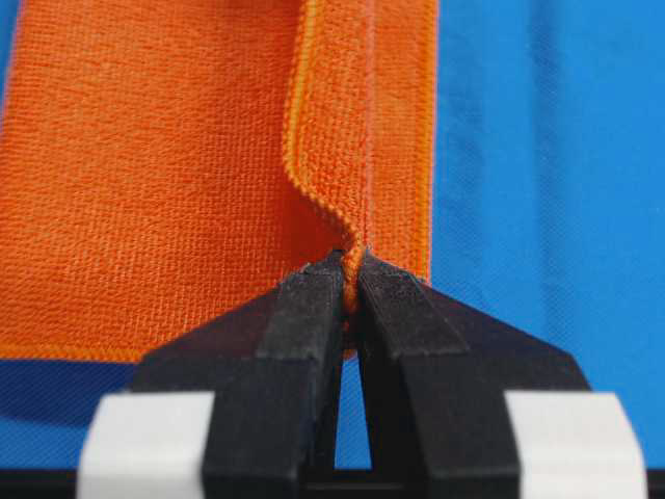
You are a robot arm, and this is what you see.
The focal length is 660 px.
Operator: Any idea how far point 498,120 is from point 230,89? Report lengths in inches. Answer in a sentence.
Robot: The direct distance between point 498,120 and point 230,89 works out to 3.6 in.
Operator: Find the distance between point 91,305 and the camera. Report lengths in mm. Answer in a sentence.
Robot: The range from the camera to point 91,305 is 183 mm.
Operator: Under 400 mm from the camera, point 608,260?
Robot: yes
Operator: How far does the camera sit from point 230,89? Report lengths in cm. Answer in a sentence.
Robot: Measured from the camera, point 230,89 is 19.8 cm away.
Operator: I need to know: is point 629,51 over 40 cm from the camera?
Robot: no
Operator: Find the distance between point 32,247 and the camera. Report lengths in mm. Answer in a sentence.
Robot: The range from the camera to point 32,247 is 185 mm.
